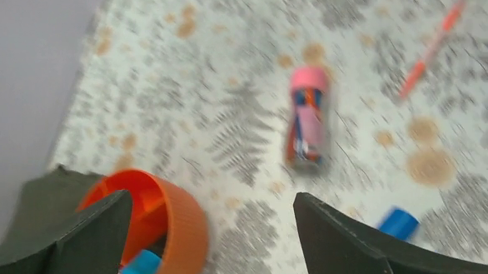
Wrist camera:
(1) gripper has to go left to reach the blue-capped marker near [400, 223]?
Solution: no
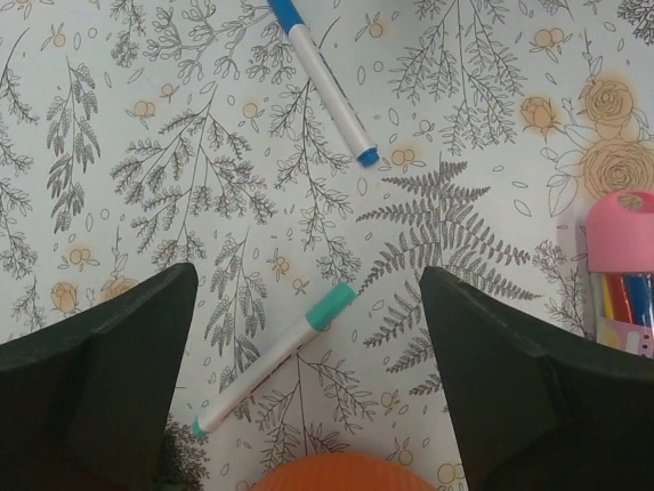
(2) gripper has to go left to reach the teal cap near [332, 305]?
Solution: no
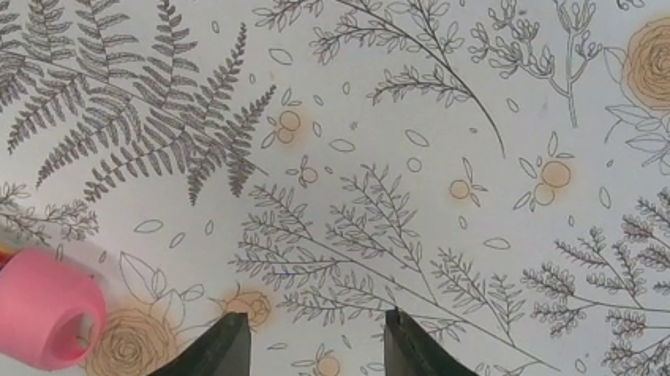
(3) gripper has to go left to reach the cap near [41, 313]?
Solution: yes
